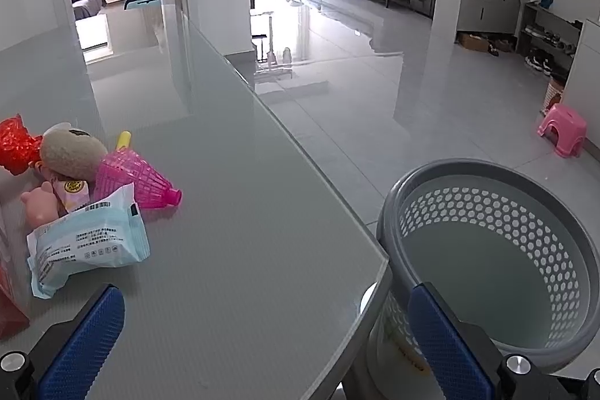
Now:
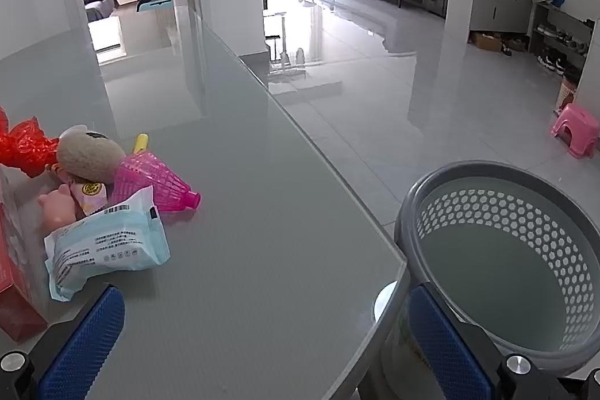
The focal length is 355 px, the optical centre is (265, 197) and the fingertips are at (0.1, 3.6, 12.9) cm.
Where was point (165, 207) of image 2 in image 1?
[147, 204]
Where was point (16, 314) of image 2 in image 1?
out of view
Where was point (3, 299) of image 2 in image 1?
out of view
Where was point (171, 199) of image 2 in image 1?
[152, 196]
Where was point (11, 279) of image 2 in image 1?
out of view
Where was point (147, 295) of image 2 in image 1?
[129, 291]
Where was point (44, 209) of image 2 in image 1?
[27, 206]
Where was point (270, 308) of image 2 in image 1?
[252, 304]
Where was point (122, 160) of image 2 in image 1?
[104, 157]
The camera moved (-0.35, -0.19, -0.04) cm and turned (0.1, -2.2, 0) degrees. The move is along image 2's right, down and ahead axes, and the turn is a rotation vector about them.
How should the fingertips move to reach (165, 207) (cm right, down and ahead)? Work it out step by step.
Match in image 1: (147, 204)
Lens distortion: small
Corrected for the turn = (147, 204) rotated by (-0.1, 2.2, 0) degrees = (162, 205)
Shift in x = 162 − 165 = -3 px, too small to triangulate
Estimated depth ≈ 28.0 cm
Right of the camera ≈ -8.1 cm
Down from the camera ≈ 0.8 cm
Offset = (right, down, depth) − fingertips = (-8.1, 0.8, 28.0) − (0.1, 3.6, 12.9) = (-8.2, -2.8, 15.1) cm
Would closing now pinch that exact spot? no
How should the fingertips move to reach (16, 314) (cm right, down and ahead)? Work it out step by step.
Match in image 1: out of view, so can't triangulate
Estimated depth ≈ 18.5 cm
Right of the camera ≈ -16.7 cm
Down from the camera ≈ 7.8 cm
Offset = (right, down, depth) − fingertips = (-16.7, 7.8, 18.5) − (0.1, 3.6, 12.9) = (-16.8, 4.2, 5.6) cm
Would closing now pinch that exact spot? no
